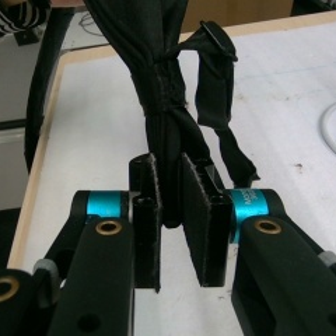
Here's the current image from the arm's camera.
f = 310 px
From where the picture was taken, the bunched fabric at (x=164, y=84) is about 101 mm away.
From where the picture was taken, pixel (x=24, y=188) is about 1132 mm away.
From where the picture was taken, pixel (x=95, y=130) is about 368 mm away.
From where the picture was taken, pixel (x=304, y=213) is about 267 mm away.
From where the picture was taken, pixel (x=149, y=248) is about 79 mm away.
